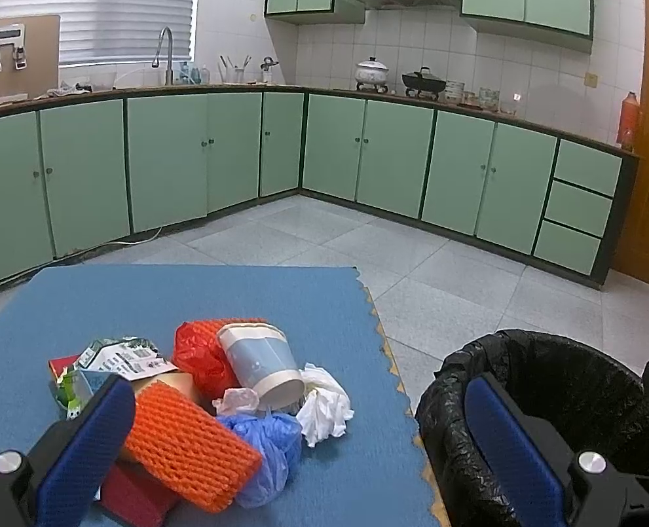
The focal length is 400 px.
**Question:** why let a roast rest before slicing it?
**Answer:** Resting helps the meat hold on to its juices when it's cut.

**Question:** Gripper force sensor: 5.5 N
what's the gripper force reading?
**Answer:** The gripper force sensor reads 5.5 N.

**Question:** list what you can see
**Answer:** A pile of crumpled bags, a paper cup and orange netting on a blue surface, a bin with a black liner, green cabinets, pots on the counter, a faucet and a window with blinds.

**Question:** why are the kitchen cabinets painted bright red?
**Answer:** They aren't red, the cabinets are pale green with dark trim.

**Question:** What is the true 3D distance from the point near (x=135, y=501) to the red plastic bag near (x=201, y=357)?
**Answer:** About 0.15 m

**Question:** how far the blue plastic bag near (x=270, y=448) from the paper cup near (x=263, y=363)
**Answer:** About 0.08 m

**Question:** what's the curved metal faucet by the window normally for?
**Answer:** Running water at the sink

